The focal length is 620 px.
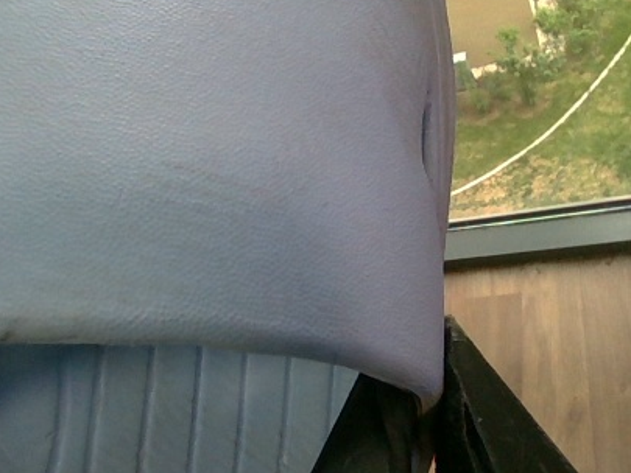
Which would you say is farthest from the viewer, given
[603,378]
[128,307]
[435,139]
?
[603,378]

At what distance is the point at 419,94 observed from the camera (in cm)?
9.7

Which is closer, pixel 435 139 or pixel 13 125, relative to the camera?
pixel 13 125

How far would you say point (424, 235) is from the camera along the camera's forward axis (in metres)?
0.088

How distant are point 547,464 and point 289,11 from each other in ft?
0.209

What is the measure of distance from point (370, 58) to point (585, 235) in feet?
3.219

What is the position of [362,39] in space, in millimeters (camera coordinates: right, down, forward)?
(7, -28, 87)

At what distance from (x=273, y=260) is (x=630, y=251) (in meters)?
0.981

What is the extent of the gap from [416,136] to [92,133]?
0.047 metres

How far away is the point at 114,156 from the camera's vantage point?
0.233 feet

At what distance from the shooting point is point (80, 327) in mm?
67

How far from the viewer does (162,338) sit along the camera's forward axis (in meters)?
0.069

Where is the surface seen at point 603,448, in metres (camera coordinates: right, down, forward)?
(0.354, 0.261, 0.748)

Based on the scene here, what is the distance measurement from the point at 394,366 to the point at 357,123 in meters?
0.032

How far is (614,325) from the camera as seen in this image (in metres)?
0.848

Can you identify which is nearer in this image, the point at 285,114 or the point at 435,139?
the point at 285,114

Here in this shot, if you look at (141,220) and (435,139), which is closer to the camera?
(141,220)

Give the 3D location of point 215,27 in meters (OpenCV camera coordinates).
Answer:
(-0.012, -0.026, 0.077)

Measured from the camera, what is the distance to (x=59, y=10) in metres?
0.077

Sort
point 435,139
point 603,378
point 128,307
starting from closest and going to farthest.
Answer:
point 128,307 → point 435,139 → point 603,378

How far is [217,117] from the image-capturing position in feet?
0.242

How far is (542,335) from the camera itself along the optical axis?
2.929 feet
